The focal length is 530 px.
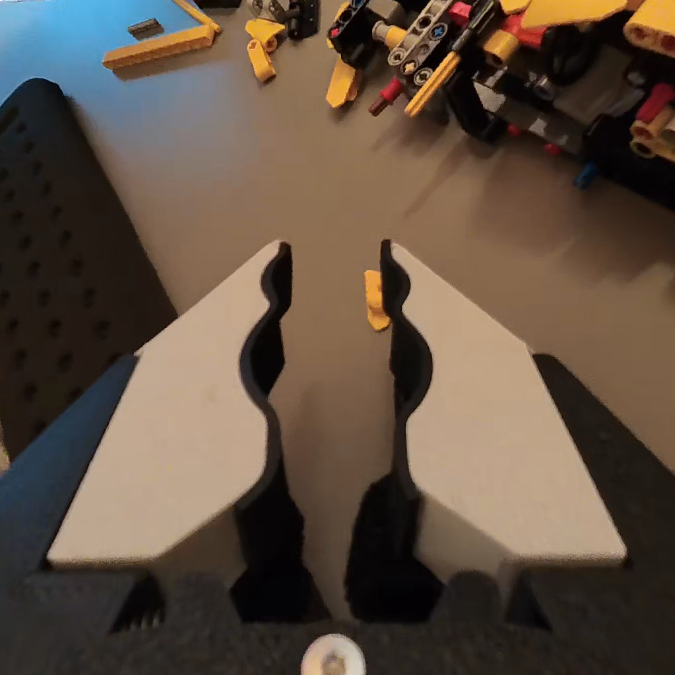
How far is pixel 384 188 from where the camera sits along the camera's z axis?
8.42 inches

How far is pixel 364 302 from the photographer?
0.205m

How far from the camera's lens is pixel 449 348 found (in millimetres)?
96

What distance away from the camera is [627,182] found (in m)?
0.164

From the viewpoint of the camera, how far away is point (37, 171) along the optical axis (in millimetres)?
302

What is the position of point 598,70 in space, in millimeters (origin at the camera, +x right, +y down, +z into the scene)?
(84, -86, 163)

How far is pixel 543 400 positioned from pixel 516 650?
0.041 meters

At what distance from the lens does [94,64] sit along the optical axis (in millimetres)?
340

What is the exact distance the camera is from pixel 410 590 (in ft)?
0.566

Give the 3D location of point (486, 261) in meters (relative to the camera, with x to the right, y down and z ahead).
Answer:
(0.054, -0.028, 0.186)

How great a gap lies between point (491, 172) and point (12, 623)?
187 mm

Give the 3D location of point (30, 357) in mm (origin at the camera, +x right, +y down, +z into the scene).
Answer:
(-146, 7, 257)

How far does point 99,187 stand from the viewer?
0.935 feet

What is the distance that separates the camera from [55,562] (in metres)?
0.065
